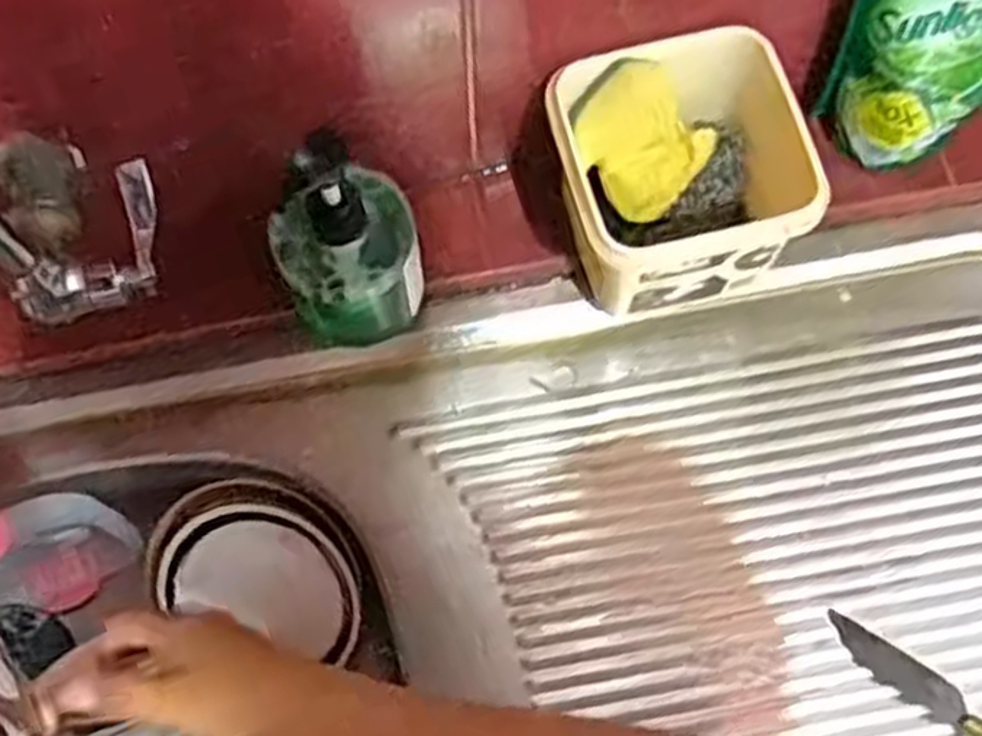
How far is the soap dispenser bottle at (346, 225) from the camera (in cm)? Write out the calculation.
Endpoints: (334, 129), (334, 348)
True size ≈ 12.7 cm
Apparent size = 348 − 129 = 219 px
Focal length ≈ 1050 px
Depth = focal length × true size / apparent size = 1050 × 12.7 / 219 = 60.9 cm
